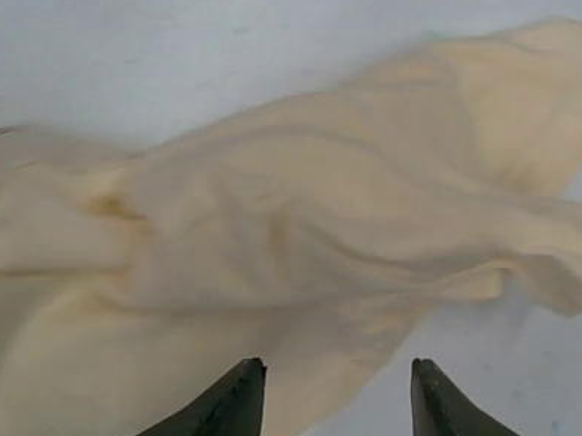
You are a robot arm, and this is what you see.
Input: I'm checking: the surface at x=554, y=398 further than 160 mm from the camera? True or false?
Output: true
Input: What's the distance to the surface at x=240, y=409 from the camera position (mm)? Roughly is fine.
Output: 110 mm
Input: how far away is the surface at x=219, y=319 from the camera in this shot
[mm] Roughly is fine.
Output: 243 mm
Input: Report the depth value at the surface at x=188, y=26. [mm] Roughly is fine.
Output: 241 mm
